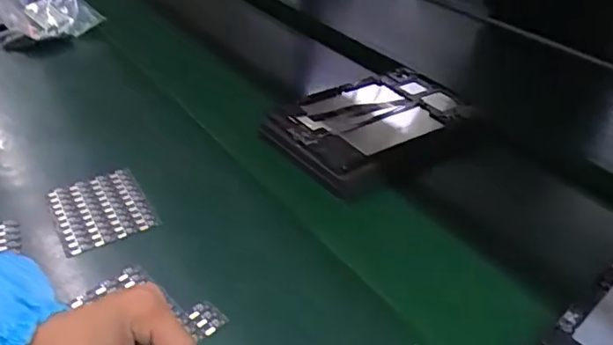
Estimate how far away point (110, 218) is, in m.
0.50
